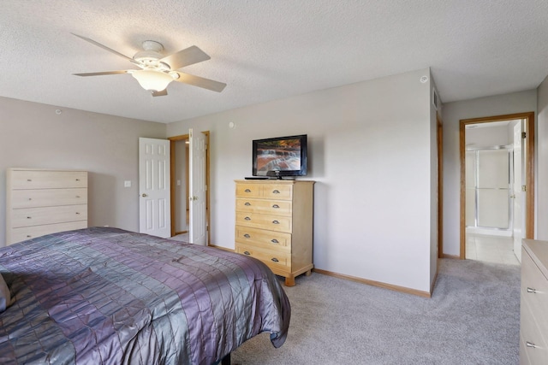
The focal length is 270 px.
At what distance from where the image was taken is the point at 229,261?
64.9 inches

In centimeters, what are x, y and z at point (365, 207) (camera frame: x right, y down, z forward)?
(105, 29, 312)

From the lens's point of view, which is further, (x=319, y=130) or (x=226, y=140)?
(x=226, y=140)

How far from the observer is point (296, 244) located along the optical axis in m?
3.13

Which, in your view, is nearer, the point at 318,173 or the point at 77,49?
the point at 77,49

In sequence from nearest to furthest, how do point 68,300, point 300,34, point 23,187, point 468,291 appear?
point 68,300
point 300,34
point 468,291
point 23,187

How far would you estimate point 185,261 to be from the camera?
163 centimetres

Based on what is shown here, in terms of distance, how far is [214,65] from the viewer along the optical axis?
8.71 feet

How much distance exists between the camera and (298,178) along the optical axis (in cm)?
369

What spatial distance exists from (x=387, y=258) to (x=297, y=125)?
6.49 ft

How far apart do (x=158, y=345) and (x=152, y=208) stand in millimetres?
4523

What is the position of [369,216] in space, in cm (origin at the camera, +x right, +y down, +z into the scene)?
(109, 39, 308)

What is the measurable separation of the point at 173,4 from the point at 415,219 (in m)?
2.82

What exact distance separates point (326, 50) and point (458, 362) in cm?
252

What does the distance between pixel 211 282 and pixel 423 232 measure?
2310mm

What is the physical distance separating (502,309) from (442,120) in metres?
2.69

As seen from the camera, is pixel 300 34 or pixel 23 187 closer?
pixel 300 34

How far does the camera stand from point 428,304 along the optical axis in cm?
257

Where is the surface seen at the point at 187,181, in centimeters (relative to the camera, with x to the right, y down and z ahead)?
(-193, -2, 600)

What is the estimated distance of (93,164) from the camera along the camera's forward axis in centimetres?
453

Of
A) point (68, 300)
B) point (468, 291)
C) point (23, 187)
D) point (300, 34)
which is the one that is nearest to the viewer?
point (68, 300)

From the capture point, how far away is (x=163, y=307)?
1.16 m

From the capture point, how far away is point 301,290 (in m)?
2.93
